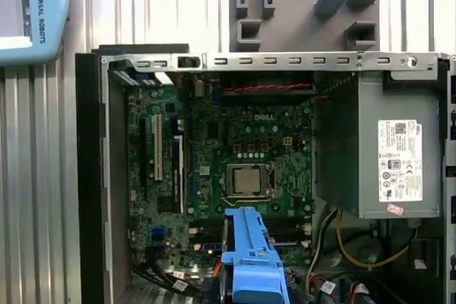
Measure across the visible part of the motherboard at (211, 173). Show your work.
True size ≈ 24.3 cm
Opposite edges: (129, 175), (311, 171)
Size in the image = √((311 - 129)² + (175 - 171)²) = 182 px
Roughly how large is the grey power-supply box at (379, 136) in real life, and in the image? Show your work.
True size ≈ 13.8 cm
Opposite edges: (379, 72), (379, 218)
Size in the image = 218 - 72 = 146 px
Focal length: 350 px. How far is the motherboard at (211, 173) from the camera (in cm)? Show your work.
Distance = focal length · true size / size in the image = 350 · 24.3 / 182 = 46.7 cm
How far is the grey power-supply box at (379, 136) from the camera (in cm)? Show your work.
Distance = focal length · true size / size in the image = 350 · 13.8 / 146 = 33.1 cm
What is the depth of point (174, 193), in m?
0.40
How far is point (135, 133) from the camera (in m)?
0.46
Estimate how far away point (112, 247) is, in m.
0.32
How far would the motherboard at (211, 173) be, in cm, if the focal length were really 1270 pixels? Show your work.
Distance = focal length · true size / size in the image = 1270 · 24.3 / 182 = 169.6 cm
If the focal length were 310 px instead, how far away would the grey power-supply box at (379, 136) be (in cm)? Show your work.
Distance = focal length · true size / size in the image = 310 · 13.8 / 146 = 29.3 cm
